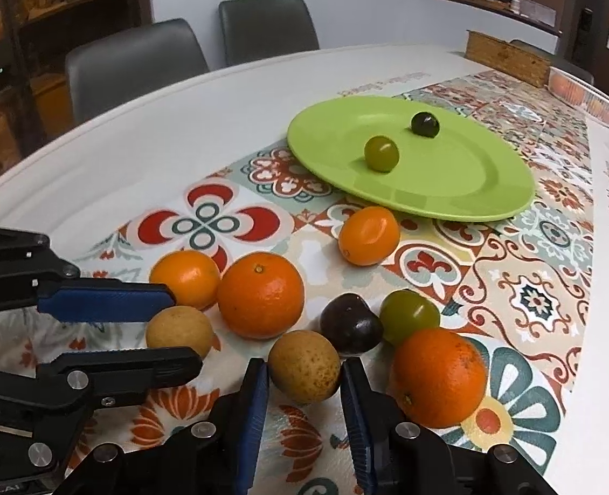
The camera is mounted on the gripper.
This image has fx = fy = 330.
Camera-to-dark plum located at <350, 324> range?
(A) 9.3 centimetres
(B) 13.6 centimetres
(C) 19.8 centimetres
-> B
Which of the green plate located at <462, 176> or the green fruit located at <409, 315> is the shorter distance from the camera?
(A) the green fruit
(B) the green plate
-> A
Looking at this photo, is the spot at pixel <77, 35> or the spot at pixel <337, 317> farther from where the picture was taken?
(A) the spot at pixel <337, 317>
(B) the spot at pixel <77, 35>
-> B
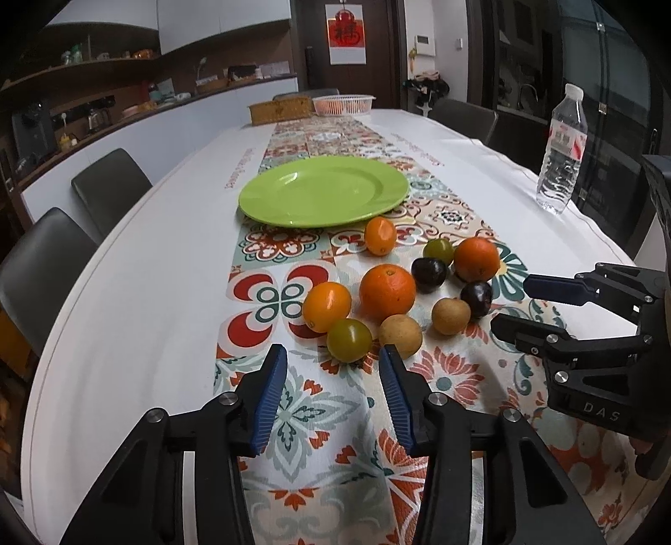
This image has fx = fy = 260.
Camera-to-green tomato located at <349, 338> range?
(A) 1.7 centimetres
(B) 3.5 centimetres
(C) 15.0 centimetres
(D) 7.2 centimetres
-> C
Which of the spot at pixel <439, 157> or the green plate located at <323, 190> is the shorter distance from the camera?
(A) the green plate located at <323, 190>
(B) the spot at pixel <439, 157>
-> A
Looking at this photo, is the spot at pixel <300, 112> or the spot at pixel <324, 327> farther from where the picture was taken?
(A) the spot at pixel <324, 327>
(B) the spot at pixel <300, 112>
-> B
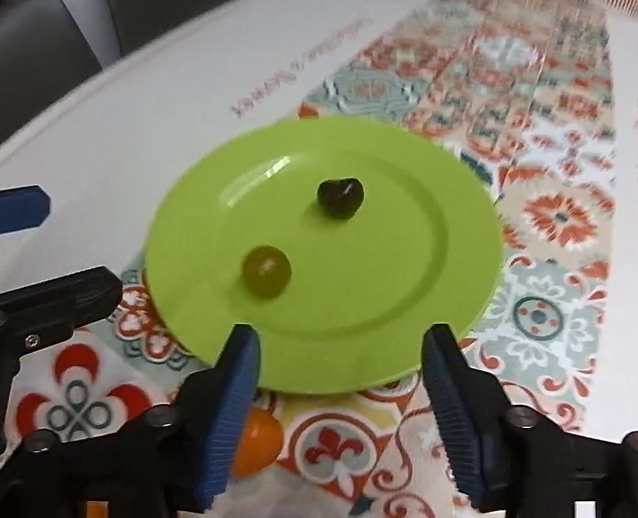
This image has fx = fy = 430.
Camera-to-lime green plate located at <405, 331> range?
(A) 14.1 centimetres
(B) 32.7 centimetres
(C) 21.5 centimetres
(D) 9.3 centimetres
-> C
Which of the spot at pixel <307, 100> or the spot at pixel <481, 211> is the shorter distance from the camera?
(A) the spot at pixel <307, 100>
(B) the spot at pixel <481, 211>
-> B
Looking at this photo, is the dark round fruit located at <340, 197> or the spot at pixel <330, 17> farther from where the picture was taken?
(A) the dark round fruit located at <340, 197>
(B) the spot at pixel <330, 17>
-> B
